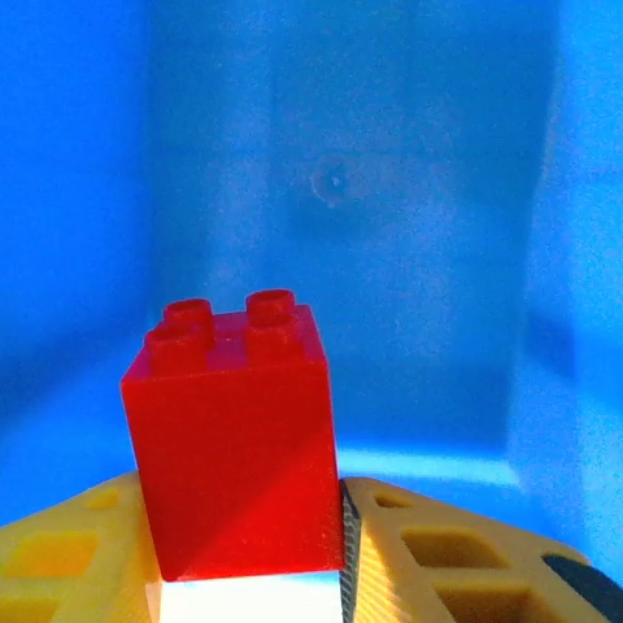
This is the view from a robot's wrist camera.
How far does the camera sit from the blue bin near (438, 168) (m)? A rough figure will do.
0.16 metres
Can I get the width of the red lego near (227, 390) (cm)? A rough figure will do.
3 centimetres
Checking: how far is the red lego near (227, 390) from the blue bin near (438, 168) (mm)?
121 millimetres
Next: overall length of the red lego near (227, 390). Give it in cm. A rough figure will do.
5 centimetres
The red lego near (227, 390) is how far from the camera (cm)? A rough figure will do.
8 centimetres
